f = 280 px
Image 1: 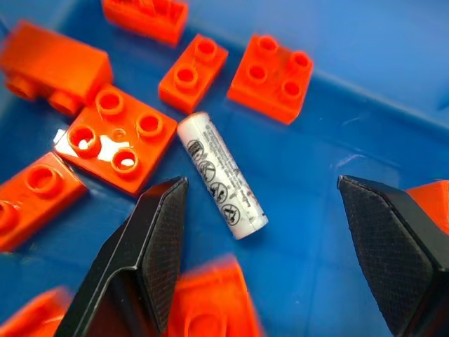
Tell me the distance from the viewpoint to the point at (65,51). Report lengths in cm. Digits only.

9.7

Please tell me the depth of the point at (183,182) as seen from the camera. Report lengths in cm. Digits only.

10.2

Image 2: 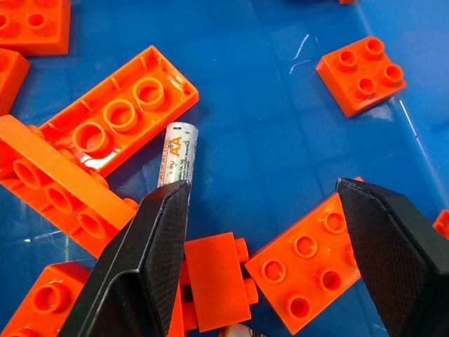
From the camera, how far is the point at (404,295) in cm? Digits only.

6.5

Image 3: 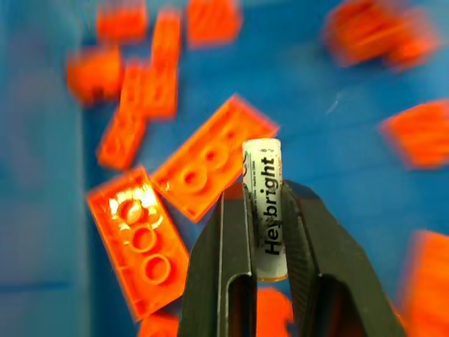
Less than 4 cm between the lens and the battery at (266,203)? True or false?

false

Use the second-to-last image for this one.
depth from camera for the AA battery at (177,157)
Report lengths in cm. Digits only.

11.6

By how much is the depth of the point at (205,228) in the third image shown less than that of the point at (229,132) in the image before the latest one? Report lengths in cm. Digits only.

5.9

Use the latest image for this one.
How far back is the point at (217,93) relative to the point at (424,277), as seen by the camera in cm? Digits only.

4.8

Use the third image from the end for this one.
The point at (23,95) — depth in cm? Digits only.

9.6

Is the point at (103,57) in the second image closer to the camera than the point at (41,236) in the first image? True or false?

false

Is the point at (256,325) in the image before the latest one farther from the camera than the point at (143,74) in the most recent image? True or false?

false

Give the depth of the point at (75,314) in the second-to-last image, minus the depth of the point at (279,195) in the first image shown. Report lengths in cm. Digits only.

-6.6

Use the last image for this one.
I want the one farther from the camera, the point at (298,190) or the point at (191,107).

point at (191,107)

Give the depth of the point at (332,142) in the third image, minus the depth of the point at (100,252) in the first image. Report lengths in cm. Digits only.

10.1

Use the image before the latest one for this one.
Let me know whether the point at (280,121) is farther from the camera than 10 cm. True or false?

true

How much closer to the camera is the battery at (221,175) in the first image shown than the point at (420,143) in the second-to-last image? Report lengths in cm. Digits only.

3.7

